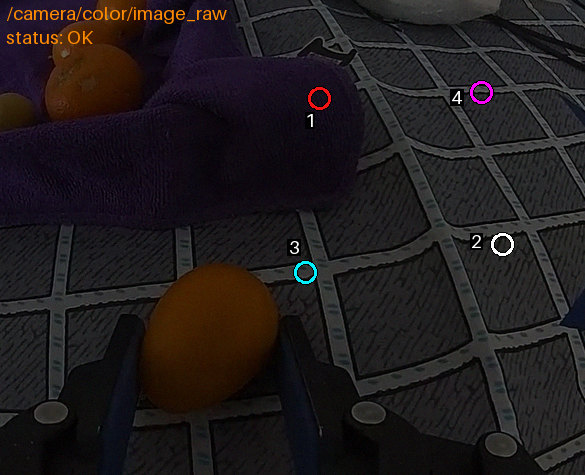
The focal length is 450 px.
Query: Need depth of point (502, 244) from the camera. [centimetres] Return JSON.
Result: {"answer_cm": 14.3}
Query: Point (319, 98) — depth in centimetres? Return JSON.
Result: {"answer_cm": 13.6}
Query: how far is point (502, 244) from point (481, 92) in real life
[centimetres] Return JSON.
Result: {"answer_cm": 9.1}
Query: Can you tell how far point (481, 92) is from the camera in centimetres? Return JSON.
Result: {"answer_cm": 19.6}
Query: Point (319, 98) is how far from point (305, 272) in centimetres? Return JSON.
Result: {"answer_cm": 5.4}
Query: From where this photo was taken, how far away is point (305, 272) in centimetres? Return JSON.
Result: {"answer_cm": 14.0}
